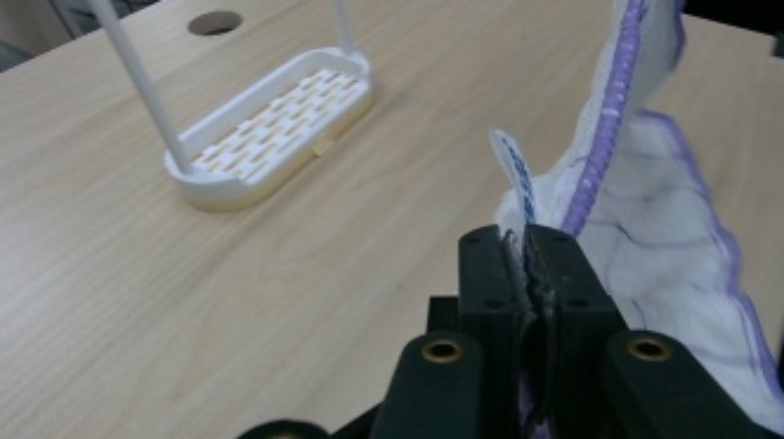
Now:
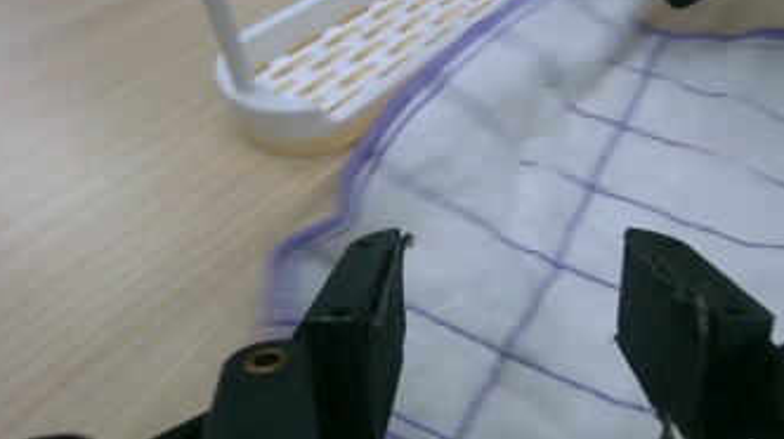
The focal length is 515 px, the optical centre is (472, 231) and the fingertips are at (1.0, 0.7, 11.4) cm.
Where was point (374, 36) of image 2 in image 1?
[274, 124]
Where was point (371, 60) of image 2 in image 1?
[273, 140]
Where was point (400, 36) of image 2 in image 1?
[292, 122]
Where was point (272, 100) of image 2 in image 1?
[206, 176]
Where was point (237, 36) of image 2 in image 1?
[177, 137]
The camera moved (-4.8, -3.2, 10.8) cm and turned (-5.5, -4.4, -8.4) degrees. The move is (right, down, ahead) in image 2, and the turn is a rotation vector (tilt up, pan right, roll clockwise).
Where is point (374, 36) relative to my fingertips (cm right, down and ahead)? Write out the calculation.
Match in image 1: (274, 124)
Lens distortion: small
With the camera's turn undone = (274, 124) rotated by (5.5, 4.4, 8.4) degrees = (335, 49)
Parallax in x = 335 - 374 = -39 px
Pixels from centre = 335 - 472 = -137 px
Depth = (focal length * move right - pixels from centre * move ahead) / parallax = (515 * (-4.8) - (-137) * 10.8) / (-39) = (-2472 - (-1479.6)) / (-39) = -992.4 / (-39) = 25.4 cm
Right of the camera = (x - centre x) * depth / focal length = (374 - 472) * 25.4 / 515 = -4.8 cm
Down from the camera = (y - centre y) * depth / focal length = (36 - 231) * 25.4 / 515 = -9.6 cm
Offset = (right, down, depth) - fingertips = (-4.8, -9.6, 25.4) - (1.0, 0.7, 11.4) = (-5.8, -10.3, 14.0) cm
Between the fingers? no
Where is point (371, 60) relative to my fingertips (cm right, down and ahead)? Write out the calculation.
Match in image 1: (273, 140)
Lens distortion: small, but the shift is too small to rely on once the turn is undone
Depth ≈ 23.5 cm
Right of the camera = (x - centre x) * depth / focal length = (371 - 472) * 23.5 / 515 = -4.6 cm
Down from the camera = (y - centre y) * depth / focal length = (60 - 231) * 23.5 / 515 = -7.8 cm
Offset = (right, down, depth) - fingertips = (-4.6, -7.8, 23.5) - (1.0, 0.7, 11.4) = (-5.6, -8.5, 12.1) cm
Between the fingers? no
